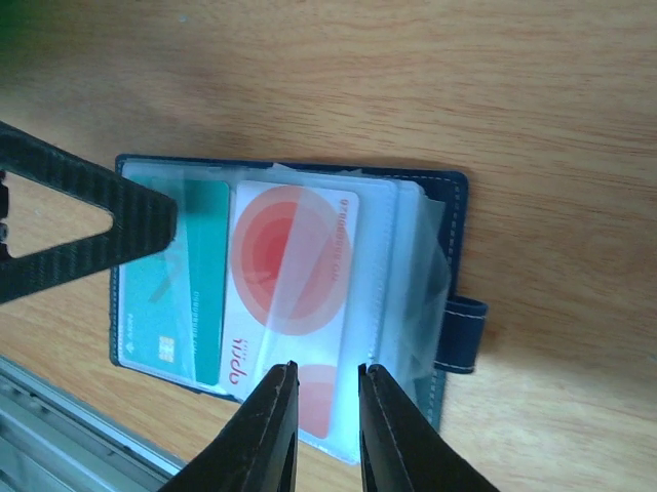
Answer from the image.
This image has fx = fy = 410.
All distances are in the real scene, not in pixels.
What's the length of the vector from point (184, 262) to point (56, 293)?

10.6 centimetres

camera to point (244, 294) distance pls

15.7 centimetres

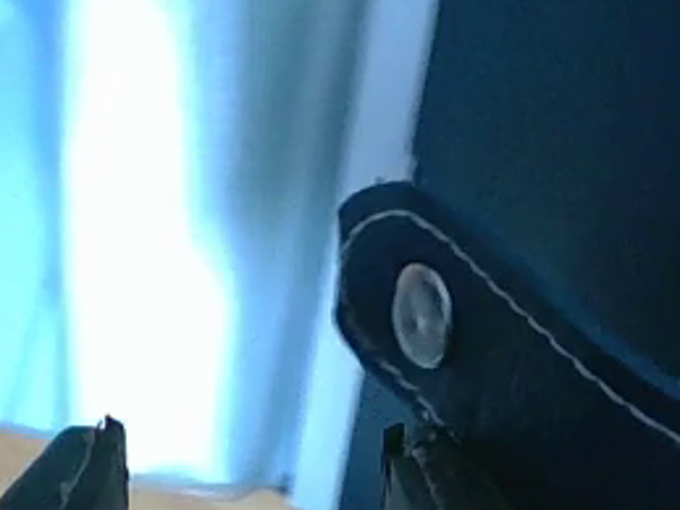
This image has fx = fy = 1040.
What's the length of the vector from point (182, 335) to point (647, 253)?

7.2 centimetres

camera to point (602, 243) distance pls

10.5 centimetres

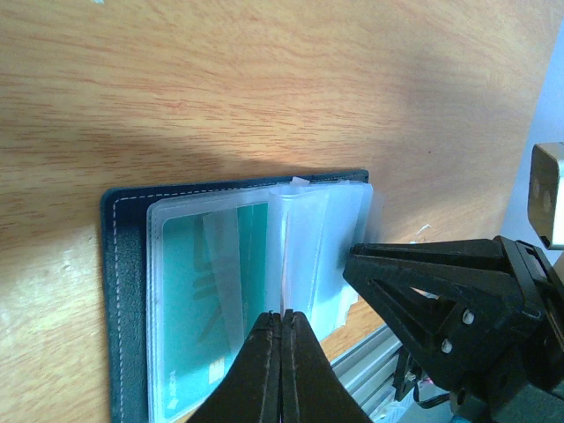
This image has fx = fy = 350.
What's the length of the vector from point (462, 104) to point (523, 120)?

27.1 centimetres

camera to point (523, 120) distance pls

49.8 centimetres

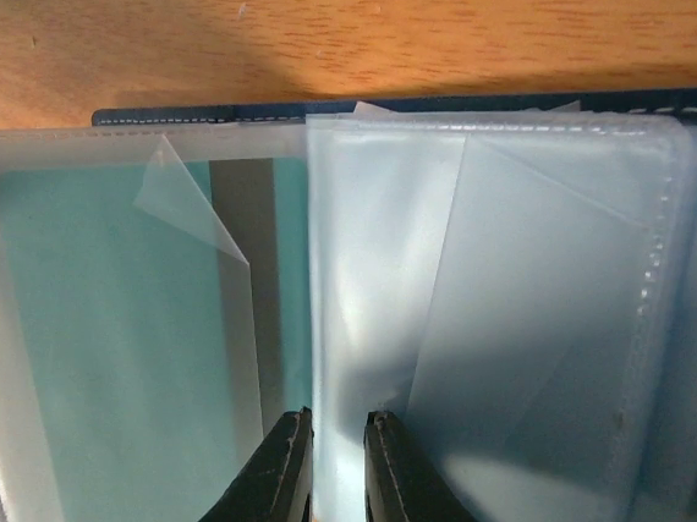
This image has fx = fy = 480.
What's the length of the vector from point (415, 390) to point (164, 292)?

4.7 centimetres

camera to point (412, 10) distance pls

8.1 centimetres

